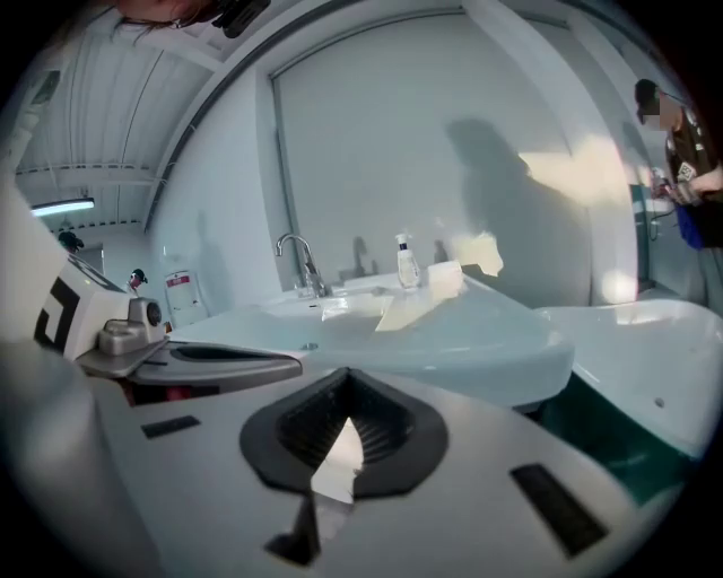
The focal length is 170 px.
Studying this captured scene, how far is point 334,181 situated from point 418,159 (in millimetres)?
400

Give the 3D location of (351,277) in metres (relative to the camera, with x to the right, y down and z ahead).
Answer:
(-0.026, -0.055, 0.814)

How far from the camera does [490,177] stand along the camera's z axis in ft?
1.73

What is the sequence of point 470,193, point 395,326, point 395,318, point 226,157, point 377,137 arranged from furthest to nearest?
1. point 226,157
2. point 377,137
3. point 470,193
4. point 395,318
5. point 395,326

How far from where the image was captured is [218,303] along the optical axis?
1104 millimetres

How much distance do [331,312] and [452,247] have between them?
54.7 cm

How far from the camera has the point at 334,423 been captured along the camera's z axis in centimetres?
8.4

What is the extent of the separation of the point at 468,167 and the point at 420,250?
0.42 m

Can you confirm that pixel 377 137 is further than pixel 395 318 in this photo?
Yes

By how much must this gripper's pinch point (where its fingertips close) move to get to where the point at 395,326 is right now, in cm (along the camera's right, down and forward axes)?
(6.8, 0.7, 15.4)

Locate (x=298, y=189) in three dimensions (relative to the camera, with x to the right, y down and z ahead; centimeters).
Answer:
(-31.6, -54.0, 82.2)

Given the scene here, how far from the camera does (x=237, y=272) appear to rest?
0.93 m

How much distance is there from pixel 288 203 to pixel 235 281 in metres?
0.59

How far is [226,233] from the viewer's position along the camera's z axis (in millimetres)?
909

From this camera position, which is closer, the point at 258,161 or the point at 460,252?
the point at 460,252

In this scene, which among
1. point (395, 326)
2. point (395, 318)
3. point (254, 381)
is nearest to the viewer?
point (254, 381)

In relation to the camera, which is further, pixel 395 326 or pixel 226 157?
pixel 226 157

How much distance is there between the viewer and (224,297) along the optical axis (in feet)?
3.45

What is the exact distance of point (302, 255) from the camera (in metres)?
0.90

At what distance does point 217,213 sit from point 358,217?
0.99m

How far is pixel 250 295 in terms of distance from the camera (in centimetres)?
92.4

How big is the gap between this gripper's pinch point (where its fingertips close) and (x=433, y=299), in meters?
0.29

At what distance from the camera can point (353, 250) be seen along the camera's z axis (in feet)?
2.58

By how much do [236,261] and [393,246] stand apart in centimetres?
91.7

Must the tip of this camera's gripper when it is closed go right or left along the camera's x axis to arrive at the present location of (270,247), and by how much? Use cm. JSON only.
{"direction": "left", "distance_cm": 42.6}

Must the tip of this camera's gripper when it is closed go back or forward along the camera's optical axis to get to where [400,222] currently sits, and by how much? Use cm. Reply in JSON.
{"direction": "forward", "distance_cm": 58.8}

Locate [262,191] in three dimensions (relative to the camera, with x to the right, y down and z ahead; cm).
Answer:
(-48.6, -50.1, 74.3)
